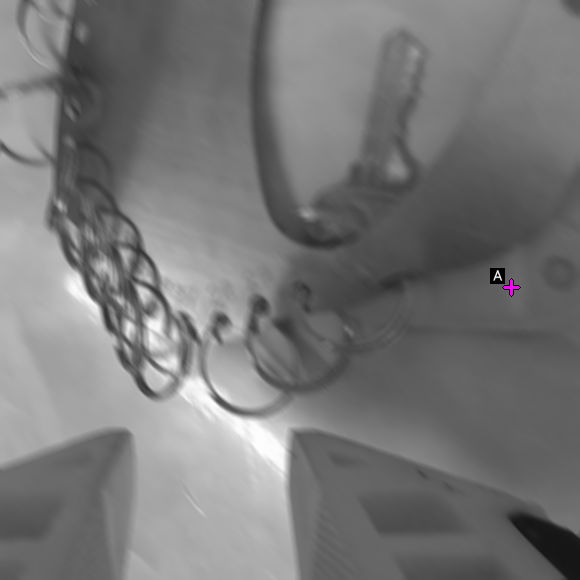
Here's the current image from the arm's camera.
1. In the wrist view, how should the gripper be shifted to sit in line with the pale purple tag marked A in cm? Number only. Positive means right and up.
6.0, 1.8
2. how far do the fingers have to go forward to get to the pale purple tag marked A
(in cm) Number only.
2.6
